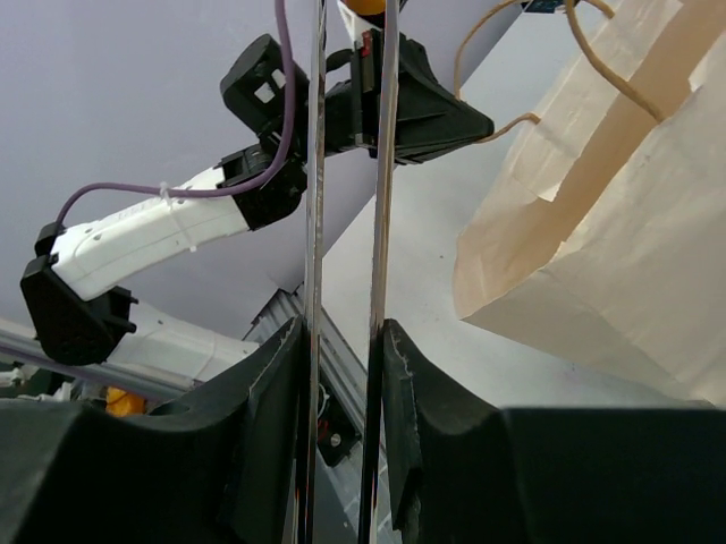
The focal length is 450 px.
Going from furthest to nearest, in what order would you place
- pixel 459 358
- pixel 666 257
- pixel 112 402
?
pixel 112 402, pixel 459 358, pixel 666 257

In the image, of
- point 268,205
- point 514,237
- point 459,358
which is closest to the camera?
point 514,237

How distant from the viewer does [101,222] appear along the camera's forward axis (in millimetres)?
433

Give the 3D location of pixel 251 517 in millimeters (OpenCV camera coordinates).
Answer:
(-19, 40, 74)

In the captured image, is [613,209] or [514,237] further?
[514,237]

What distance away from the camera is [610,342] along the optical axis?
11.69 inches

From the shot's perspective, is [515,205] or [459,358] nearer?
[515,205]

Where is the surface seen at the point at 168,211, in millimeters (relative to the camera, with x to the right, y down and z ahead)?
(-184, -64, 417)

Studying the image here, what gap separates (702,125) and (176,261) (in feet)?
2.566

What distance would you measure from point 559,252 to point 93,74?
0.684m

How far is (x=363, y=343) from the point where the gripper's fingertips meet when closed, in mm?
580

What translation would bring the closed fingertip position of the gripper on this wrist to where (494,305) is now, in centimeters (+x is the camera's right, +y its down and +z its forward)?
(8.2, -0.1, 10.8)

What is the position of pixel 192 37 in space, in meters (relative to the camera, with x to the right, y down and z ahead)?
(-0.257, -0.363, 0.661)

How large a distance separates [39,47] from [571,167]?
682 millimetres

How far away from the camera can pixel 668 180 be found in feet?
0.750

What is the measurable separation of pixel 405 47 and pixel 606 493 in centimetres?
38.6

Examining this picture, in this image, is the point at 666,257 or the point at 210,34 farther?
the point at 210,34

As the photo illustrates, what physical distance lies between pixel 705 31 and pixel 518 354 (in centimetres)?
35.7

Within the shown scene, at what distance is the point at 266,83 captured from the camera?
0.352m

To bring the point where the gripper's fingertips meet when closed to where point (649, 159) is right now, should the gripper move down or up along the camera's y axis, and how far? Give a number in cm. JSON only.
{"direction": "up", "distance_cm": 7.6}

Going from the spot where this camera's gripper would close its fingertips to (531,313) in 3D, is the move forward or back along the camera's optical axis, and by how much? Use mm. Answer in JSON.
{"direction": "forward", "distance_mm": 115}

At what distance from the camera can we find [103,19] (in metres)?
0.604

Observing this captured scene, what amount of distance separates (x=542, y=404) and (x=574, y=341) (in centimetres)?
22.9

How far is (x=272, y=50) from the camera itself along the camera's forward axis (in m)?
0.337

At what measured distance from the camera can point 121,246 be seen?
0.422m

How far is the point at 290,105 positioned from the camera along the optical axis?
363 mm

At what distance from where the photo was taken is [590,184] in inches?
12.39
